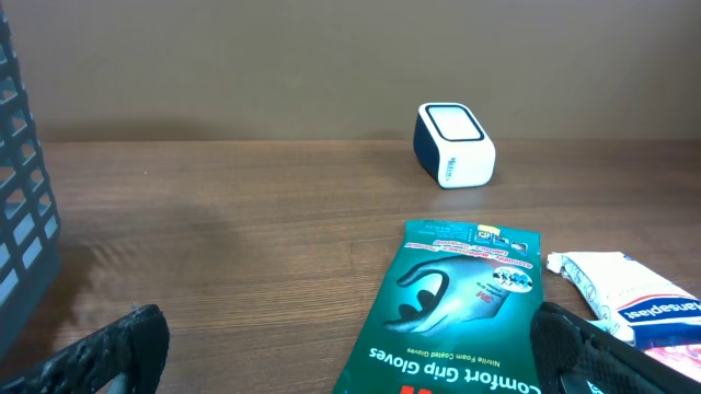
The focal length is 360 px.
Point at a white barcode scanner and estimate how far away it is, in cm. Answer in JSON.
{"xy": [454, 147], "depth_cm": 48.6}
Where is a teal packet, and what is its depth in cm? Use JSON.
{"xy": [444, 340], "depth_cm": 26.6}
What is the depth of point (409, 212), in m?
0.453
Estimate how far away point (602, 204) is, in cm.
50.4
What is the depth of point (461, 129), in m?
0.513
